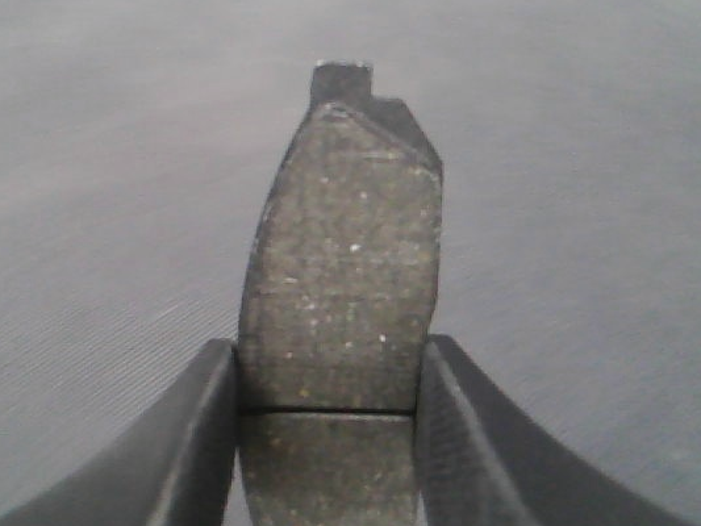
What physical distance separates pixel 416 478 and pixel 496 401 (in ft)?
0.10

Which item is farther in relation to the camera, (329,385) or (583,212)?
(583,212)

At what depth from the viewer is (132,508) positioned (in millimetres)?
71

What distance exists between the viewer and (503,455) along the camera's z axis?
0.08m

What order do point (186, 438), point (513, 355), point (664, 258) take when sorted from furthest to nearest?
point (664, 258) → point (513, 355) → point (186, 438)

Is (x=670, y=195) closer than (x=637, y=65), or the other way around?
(x=670, y=195)

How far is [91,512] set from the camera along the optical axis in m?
0.07

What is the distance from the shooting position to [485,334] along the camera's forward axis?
1.026ft

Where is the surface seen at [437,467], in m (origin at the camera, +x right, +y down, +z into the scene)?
(0.013, 0.032, 0.104)

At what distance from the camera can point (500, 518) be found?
73 mm

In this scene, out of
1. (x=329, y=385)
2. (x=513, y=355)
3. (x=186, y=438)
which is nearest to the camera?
(x=186, y=438)

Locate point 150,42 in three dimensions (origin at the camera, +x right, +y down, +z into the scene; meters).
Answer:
(-0.130, -0.143, 0.411)

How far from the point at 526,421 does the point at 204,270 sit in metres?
0.26

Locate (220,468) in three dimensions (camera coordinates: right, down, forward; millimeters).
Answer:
(-20, 31, 101)

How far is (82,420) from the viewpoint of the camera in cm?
29.3

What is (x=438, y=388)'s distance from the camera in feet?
0.35

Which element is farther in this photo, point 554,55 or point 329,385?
point 554,55

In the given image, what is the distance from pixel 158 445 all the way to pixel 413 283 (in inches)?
1.96

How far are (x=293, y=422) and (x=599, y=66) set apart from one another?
353mm

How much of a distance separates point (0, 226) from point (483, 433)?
32.8 centimetres

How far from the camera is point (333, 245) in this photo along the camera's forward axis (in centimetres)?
11.1

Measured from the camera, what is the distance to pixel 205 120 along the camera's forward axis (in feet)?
1.24

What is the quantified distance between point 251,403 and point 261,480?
15mm
